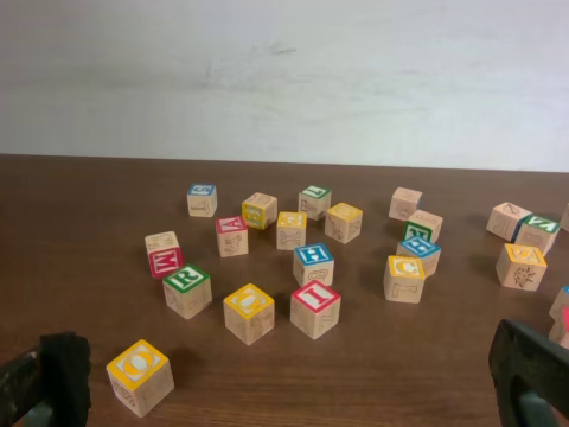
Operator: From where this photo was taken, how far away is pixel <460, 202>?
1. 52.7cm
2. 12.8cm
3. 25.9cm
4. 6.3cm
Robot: 1. 52.7cm
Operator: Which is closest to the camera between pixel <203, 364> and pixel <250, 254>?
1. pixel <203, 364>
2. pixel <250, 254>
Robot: 1. pixel <203, 364>
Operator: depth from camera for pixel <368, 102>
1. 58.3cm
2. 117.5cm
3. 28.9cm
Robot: 1. 58.3cm
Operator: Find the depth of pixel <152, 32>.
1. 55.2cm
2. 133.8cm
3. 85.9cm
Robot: 1. 55.2cm
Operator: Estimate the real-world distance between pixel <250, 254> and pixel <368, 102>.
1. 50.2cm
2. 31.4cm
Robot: 2. 31.4cm
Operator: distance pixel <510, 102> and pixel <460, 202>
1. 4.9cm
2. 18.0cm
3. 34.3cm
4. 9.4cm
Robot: 2. 18.0cm
